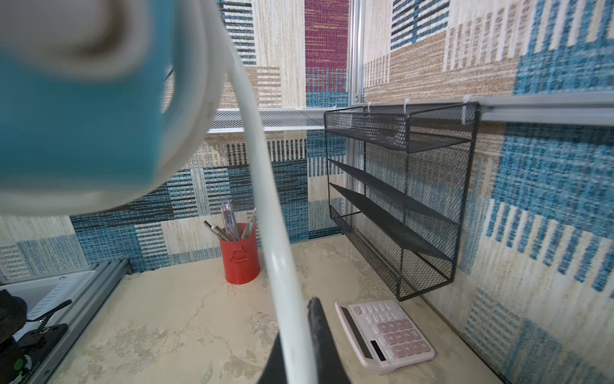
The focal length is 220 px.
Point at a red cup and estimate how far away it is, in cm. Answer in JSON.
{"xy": [240, 252], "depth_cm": 52.2}
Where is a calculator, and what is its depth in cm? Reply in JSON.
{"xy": [389, 343], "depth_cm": 37.3}
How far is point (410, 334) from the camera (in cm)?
39.3
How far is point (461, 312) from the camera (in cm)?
41.4
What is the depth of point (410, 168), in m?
0.511
